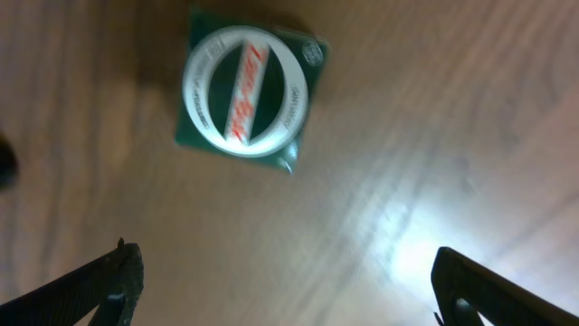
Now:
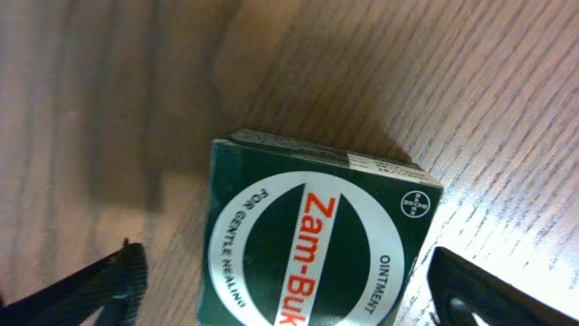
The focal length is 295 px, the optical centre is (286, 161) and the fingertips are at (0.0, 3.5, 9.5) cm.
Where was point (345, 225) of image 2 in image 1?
[271, 68]
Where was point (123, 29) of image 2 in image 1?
out of view
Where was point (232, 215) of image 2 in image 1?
[201, 57]
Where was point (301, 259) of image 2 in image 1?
[245, 90]
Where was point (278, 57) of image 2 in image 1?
out of view
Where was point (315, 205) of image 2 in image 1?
[253, 53]
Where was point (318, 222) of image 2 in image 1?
[256, 66]
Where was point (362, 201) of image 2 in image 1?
[281, 51]
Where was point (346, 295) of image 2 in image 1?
[271, 110]
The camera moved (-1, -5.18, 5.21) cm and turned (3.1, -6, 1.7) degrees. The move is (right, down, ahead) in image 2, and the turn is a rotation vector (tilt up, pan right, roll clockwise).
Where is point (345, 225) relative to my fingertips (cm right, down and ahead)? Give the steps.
Same point in image 1: (271, 68)
Lens distortion: small
With the camera's turn undone = (271, 68) rotated by (-3.1, 6, -1.7) degrees = (299, 85)
Parallax in y = 85 - 225 = -140 px
Pixels from centre = 85 - 161 = -76 px
Depth = (focal length * move down - pixels from centre * move ahead) / parallax = (295 * (-5.18) - (-76) * 5.21) / (-140) = (-1528.1 - (-395.96)) / (-140) = -1132.14 / (-140) = 8.1 cm
Right of the camera = (x - centre x) * depth / focal length = (345 - 286) * 8.1 / 295 = 1.6 cm
Down from the camera = (y - centre y) * depth / focal length = (225 - 161) * 8.1 / 295 = 1.8 cm
From the fingertips = (right, down, depth) - fingertips = (1.6, 1.8, 8.1) - (0.0, 3.5, 9.5) = (1.6, -1.7, -1.4) cm
Is that point where the fingertips would close? no
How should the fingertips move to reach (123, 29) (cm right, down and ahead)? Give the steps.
Same point in image 1: out of view, so can't triangulate
Depth by eye ~ 10.0 cm
Right of the camera = (x - centre x) * depth / focal length = (123 - 286) * 10.0 / 295 = -5.5 cm
Down from the camera = (y - centre y) * depth / focal length = (29 - 161) * 10.0 / 295 = -4.5 cm
From the fingertips = (right, down, depth) - fingertips = (-5.5, -4.5, 10.0) - (0.0, 3.5, 9.5) = (-5.5, -8.0, 0.5) cm
Is that point where the fingertips would close? no
